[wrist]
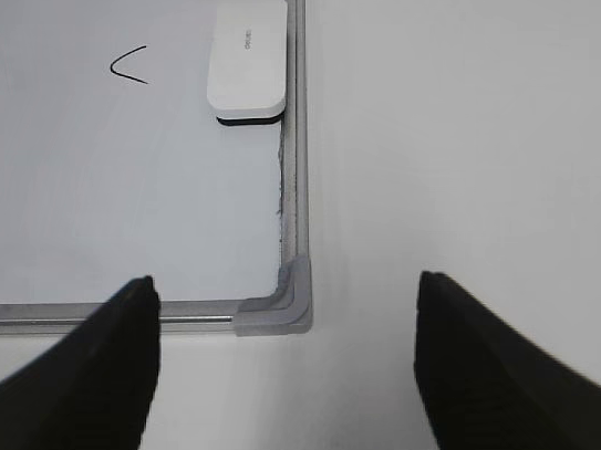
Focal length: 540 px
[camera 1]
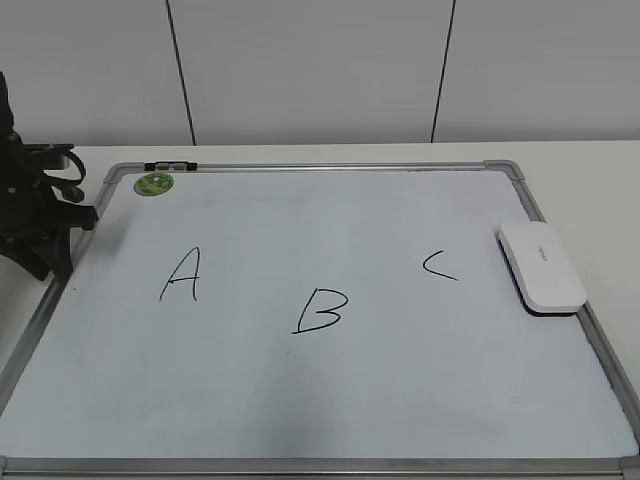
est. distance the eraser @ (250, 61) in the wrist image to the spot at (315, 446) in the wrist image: 28 centimetres
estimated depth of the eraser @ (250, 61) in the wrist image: 41 centimetres
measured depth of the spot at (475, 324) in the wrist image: 10 centimetres
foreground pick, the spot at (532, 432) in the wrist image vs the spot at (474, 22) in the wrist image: the spot at (532, 432) in the wrist image
